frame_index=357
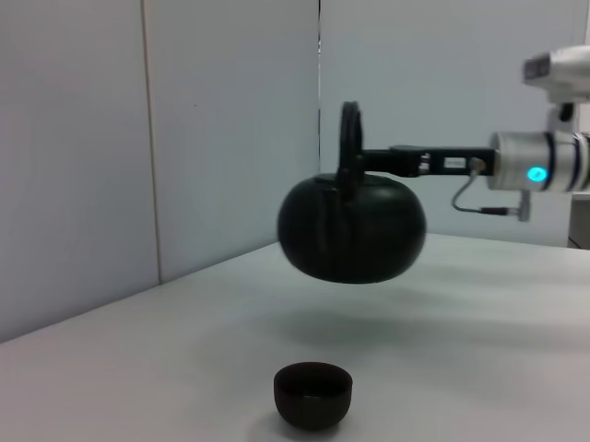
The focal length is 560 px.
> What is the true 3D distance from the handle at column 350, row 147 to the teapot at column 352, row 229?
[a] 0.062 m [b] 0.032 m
a
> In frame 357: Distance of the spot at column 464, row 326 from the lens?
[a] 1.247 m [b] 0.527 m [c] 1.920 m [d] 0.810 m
b
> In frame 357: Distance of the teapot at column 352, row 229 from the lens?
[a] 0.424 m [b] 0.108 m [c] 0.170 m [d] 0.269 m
a
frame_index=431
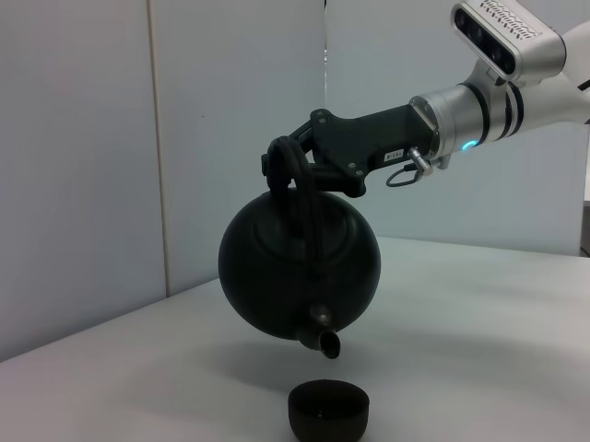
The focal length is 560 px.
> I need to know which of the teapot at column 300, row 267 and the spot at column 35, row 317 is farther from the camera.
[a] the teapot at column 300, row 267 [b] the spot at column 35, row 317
b
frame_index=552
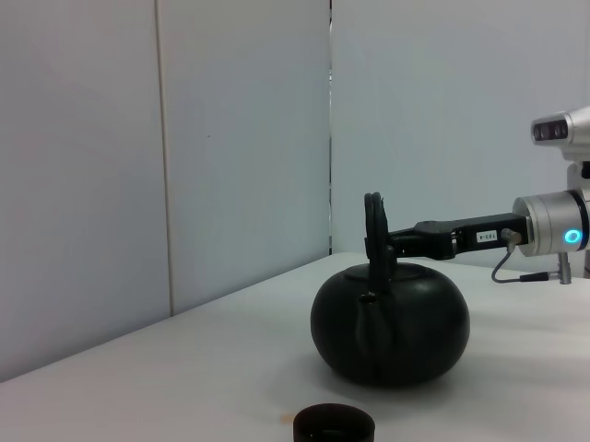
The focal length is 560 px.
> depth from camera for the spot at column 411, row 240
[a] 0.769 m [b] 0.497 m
b
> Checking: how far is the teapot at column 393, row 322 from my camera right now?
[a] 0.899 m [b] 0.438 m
b
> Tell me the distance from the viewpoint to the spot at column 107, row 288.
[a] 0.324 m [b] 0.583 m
b
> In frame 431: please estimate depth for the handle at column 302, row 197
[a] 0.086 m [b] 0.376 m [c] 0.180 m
b
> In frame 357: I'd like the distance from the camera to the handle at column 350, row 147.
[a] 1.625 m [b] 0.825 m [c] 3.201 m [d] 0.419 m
d
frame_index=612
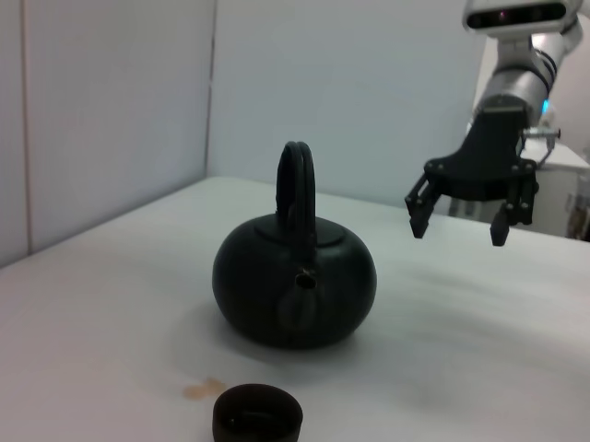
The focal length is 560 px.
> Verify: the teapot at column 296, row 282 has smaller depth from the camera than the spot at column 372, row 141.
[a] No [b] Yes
b
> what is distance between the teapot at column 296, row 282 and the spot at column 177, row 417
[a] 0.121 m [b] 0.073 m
a
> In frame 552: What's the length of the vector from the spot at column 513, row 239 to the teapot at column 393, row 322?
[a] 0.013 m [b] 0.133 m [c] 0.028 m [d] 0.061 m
b
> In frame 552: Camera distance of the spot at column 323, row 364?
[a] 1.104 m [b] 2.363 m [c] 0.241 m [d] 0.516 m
d
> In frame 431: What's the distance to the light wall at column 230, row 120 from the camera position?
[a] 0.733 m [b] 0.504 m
a
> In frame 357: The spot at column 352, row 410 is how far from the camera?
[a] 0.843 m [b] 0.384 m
b
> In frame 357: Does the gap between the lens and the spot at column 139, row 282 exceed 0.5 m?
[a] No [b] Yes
b
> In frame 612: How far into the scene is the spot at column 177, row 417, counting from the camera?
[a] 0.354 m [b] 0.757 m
a
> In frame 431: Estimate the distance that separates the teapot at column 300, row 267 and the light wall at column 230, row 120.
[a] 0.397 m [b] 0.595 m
a
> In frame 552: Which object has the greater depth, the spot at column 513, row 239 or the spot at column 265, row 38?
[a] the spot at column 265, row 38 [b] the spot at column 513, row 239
a
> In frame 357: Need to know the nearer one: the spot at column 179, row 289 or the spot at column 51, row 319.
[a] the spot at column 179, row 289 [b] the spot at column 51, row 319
b
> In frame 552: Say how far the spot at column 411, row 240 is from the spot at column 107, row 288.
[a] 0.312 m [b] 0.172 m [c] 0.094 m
a
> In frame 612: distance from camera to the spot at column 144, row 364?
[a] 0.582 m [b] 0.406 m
b
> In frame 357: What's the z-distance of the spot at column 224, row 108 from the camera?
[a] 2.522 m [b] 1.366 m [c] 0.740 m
c
